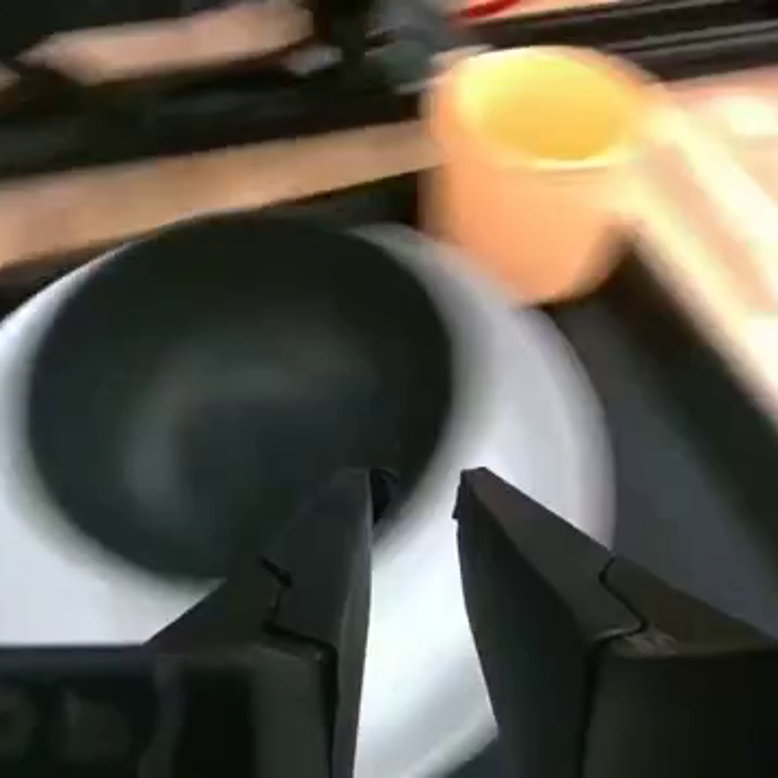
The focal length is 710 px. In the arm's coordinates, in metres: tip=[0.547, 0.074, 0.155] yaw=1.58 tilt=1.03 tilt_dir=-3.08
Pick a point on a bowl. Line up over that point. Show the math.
Bowl: pixel (234, 390)
Where the gripper would land: (430, 725)
Gap right in the image ~ -0.068 m
Gap up in the image ~ 0.114 m
Image right, in the arm's axes = (cos(yaw), sin(yaw)) = (cos(1.58), sin(1.58)) = (-0.009, 1.000)
Image up, in the arm's axes = (-sin(yaw), cos(yaw)) = (-1.000, -0.009)
Move = gap right * image right + gap up * image up = -0.068 * (-0.009, 1.000) + 0.114 * (-1.000, -0.009) = (-0.113, -0.069) m
New position = tip + move = (0.547, 0.074) + (-0.113, -0.069) = (0.434, 0.005) m
Length of the move = sqrt((-0.113)**2 + (-0.069)**2) = 0.132 m
Lined up before the move (within 0.02 m)? 0.132 >= 0.02, so no
